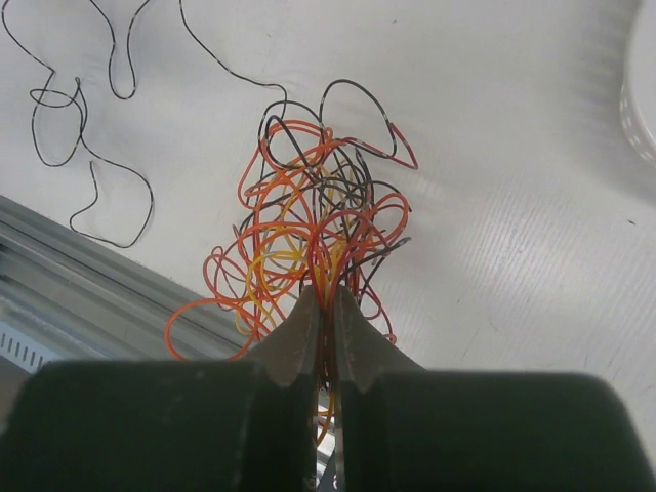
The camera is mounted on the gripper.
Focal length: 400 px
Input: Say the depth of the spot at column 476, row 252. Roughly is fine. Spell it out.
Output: two hundred ninety millimetres
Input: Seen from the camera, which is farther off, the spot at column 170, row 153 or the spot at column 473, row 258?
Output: the spot at column 170, row 153
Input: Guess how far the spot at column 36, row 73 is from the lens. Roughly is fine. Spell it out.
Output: three hundred eighty-nine millimetres
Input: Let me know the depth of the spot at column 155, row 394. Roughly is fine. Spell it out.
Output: thirty-two millimetres
